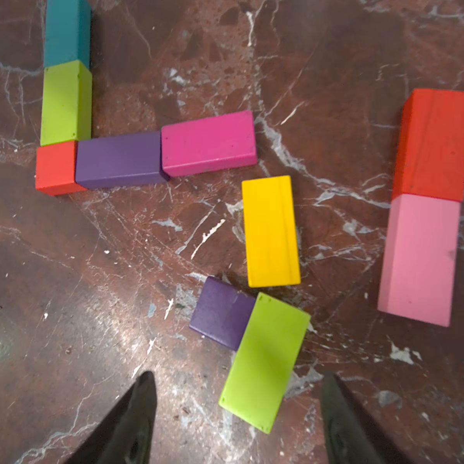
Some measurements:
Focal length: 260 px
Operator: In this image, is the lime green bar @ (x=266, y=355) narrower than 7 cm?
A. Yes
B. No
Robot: A. Yes
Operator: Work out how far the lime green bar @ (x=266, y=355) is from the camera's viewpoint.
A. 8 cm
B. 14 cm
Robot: B. 14 cm
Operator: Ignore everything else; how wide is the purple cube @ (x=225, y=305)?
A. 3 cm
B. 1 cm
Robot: A. 3 cm
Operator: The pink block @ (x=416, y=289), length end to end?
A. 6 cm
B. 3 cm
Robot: A. 6 cm
